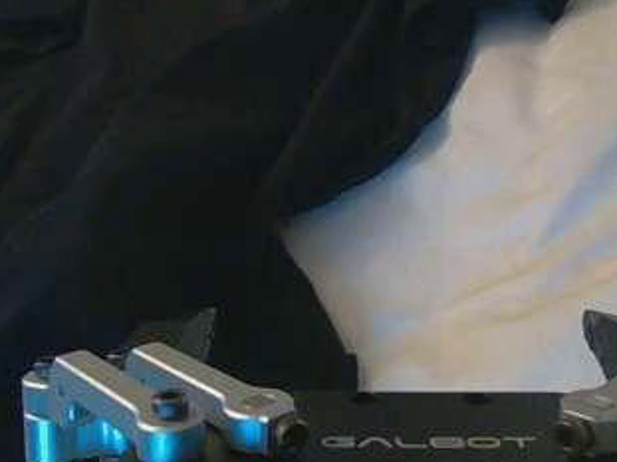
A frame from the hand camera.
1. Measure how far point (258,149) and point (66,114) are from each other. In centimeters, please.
About 18cm apart.
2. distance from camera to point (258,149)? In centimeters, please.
35cm, roughly.
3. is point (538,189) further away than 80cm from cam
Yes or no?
no
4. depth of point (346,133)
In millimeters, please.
375mm.
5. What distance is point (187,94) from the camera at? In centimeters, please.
Approximately 38cm.
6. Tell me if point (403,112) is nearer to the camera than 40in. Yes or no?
yes
